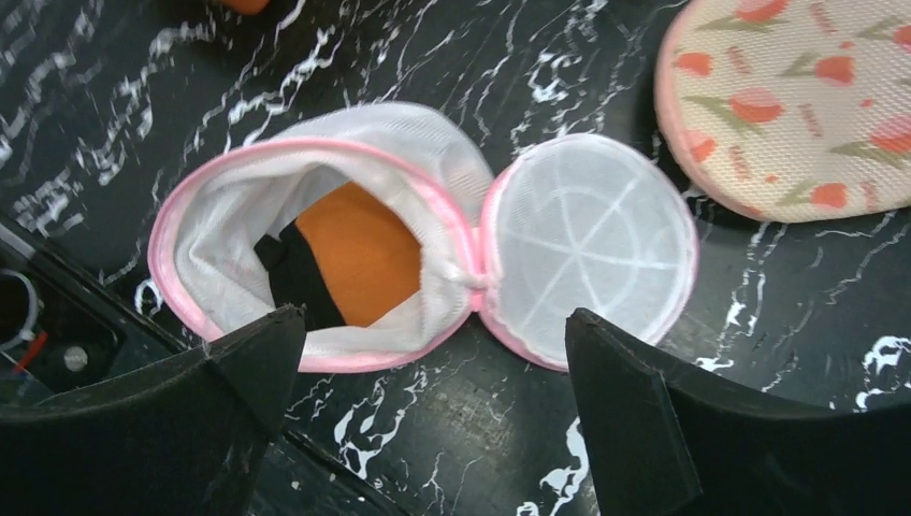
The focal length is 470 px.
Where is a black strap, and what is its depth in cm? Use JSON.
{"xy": [299, 287], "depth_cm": 32.3}
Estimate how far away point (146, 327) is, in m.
0.38
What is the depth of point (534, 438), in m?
0.32
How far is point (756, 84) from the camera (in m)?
0.28
